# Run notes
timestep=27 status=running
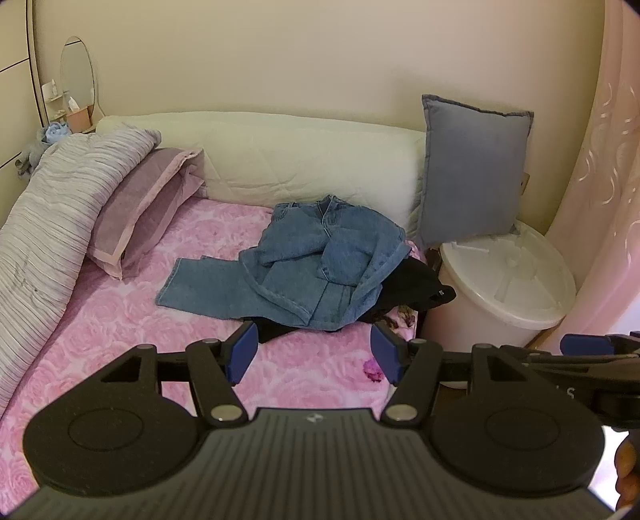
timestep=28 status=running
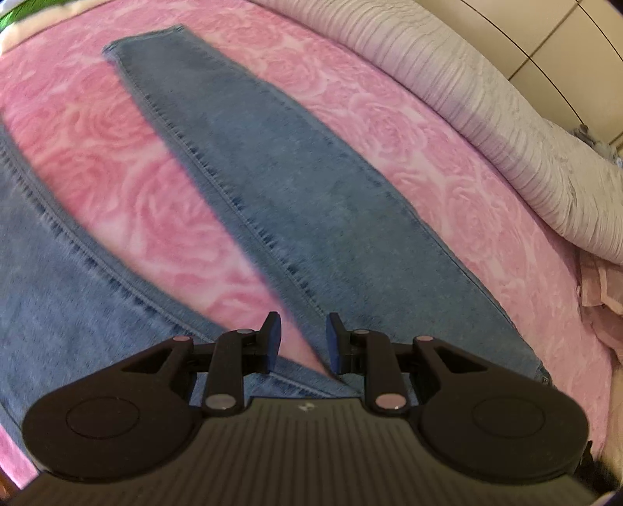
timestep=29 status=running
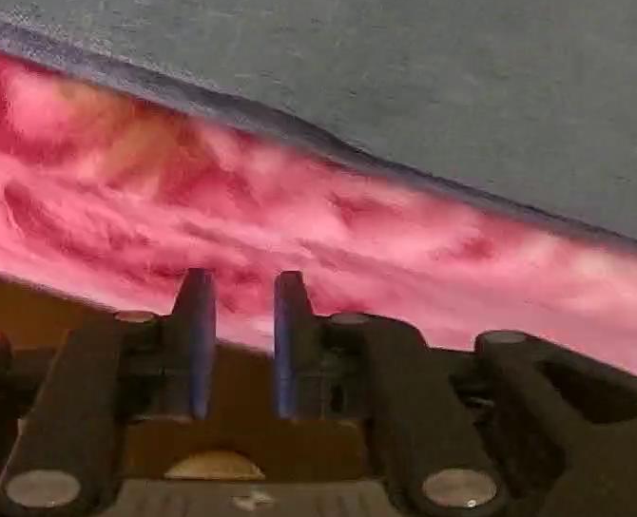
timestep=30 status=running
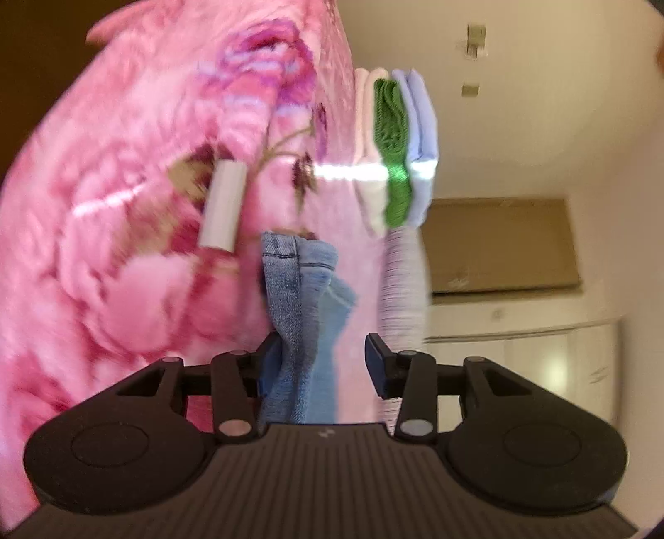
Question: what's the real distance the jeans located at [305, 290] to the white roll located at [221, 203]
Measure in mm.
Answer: 65

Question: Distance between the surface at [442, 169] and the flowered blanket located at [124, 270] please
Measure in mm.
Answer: 2262

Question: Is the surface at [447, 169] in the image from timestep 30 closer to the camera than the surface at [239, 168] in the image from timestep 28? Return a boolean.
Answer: false

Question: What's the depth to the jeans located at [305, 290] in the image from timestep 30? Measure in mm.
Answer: 152

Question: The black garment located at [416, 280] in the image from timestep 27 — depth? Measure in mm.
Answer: 637

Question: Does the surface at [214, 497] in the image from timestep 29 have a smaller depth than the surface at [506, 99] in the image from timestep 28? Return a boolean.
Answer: true

